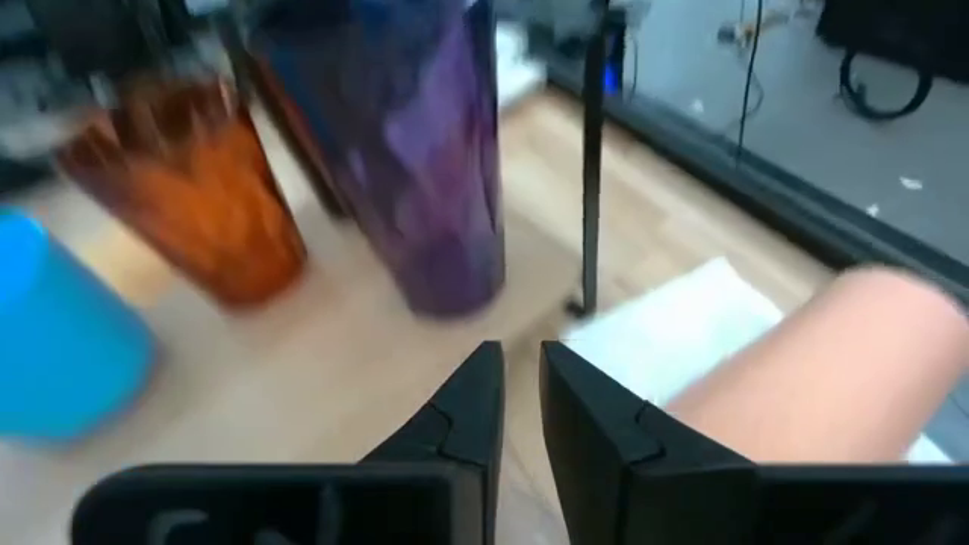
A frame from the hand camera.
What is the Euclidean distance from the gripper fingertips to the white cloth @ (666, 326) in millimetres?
Approx. 213 millimetres
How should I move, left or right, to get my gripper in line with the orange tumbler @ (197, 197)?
Left
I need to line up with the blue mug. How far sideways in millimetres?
Left: 205 millimetres
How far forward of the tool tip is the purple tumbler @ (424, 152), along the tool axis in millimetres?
Approx. 99 millimetres
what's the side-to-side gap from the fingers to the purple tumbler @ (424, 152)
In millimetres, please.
Left: 32 millimetres
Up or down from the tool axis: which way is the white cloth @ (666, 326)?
Down
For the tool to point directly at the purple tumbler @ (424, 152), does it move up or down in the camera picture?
Up
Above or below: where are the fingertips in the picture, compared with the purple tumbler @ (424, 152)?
Below
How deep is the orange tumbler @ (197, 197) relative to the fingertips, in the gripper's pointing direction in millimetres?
Approx. 137 millimetres
